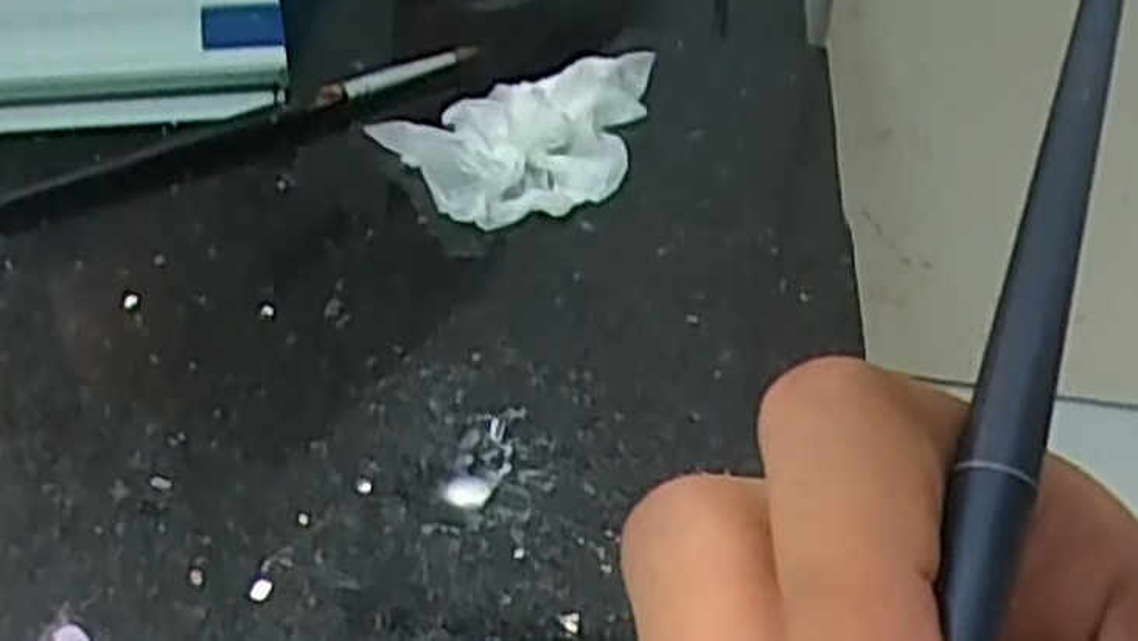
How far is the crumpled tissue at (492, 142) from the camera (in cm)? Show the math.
Edges: (375, 142), (655, 55)
True size ≈ 7.8 cm
Size in the image = sqrt((655 - 375)^2 + (142 - 55)^2) = 293 px
Focal length ≈ 1190 px
Distance from the camera = focal length * true size / size in the image = 1190 * 7.8 / 293 = 31.7 cm
